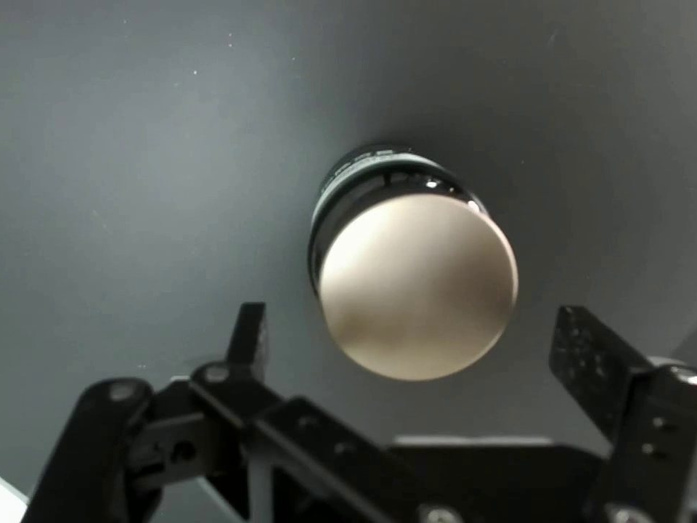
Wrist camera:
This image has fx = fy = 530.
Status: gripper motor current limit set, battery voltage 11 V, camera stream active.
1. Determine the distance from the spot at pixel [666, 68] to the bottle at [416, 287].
178 millimetres
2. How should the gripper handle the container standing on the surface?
It should close its fingers evenly around the sides with moderate force and keep the container upright while lifting it.
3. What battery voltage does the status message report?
11 V
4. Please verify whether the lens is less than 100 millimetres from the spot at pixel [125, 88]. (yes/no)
no
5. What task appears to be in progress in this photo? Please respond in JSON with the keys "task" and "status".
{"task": "grasping the container on the dark surface", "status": "gripper open, object not yet grasped"}
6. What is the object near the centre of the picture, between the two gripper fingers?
It appears to be a dark bottle or jar with a round, metallic gold-toned top, seen from above.
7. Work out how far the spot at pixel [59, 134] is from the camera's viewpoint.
247 millimetres
